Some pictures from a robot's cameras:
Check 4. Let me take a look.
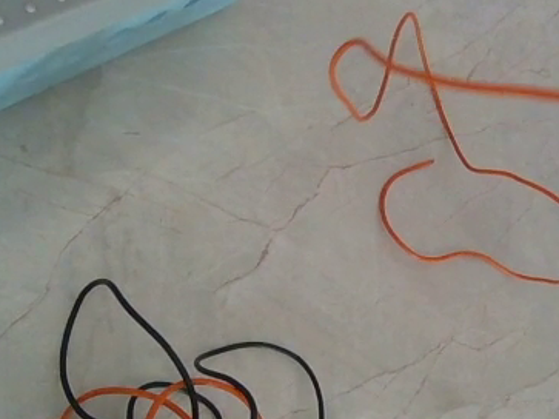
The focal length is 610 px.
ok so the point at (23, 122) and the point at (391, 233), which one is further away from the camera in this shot the point at (391, 233)
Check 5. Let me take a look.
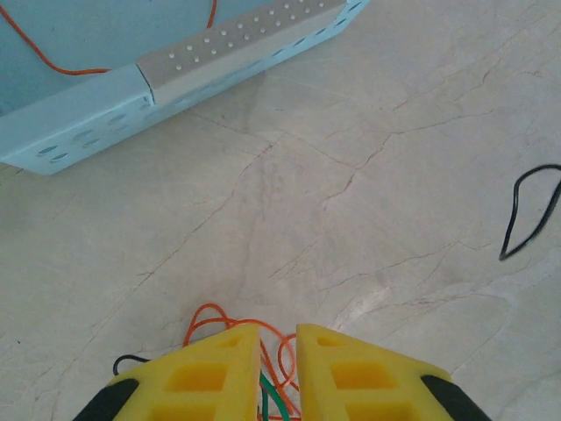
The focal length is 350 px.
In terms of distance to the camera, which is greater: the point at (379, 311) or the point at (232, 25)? the point at (379, 311)
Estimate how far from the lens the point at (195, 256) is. around 7.3 in
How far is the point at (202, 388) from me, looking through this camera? around 2.8 in
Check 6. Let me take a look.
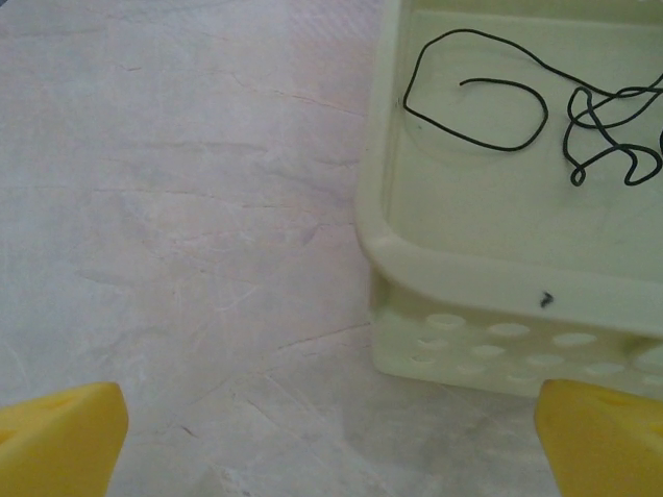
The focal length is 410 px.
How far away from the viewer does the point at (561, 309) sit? around 2.7 in
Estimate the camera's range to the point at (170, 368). around 5.7 in
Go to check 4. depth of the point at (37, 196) around 7.5 in
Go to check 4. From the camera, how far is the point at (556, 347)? around 10.5 in
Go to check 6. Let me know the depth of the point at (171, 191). around 7.7 in
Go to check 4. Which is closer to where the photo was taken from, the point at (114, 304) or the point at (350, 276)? the point at (114, 304)
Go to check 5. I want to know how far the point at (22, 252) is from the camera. around 6.4 in
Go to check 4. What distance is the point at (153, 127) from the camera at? around 8.3 in
